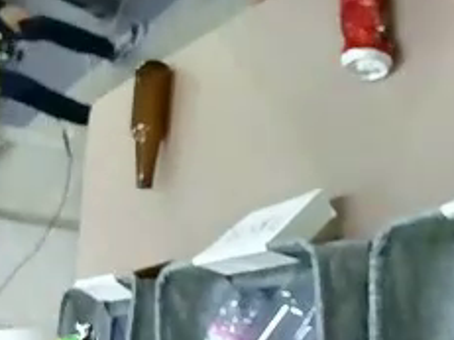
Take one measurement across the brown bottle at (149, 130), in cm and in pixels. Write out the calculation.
Physical span ≈ 19.0 cm
Edge pixels: (145, 188), (155, 60)
Apparent span = sqrt((155 - 145)^2 + (188 - 60)^2) = 128 px
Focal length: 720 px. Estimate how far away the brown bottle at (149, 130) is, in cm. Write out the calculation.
Depth = focal length * physical span / apparent span = 720 * 19.0 / 128 = 106.9 cm
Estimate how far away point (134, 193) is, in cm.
111.1
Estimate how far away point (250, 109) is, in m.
0.894
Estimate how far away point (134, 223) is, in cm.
109.3
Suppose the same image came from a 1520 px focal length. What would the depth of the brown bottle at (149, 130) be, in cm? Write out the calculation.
Depth = focal length * physical span / apparent span = 1520 * 19.0 / 128 = 225.6 cm
